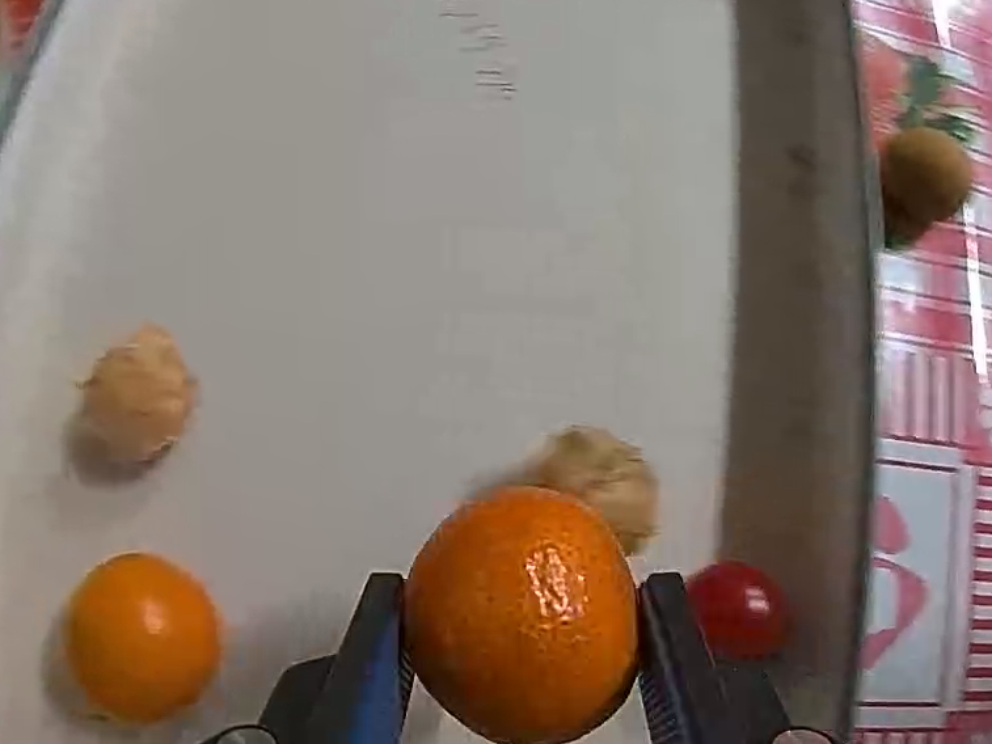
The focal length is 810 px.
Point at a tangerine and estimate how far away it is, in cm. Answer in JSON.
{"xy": [520, 590], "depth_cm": 10.4}
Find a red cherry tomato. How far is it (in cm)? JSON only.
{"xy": [739, 607], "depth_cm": 16.4}
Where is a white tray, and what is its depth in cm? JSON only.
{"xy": [463, 129], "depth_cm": 20.3}
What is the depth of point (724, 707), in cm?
8.7
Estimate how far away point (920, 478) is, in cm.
19.3
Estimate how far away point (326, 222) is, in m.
0.195
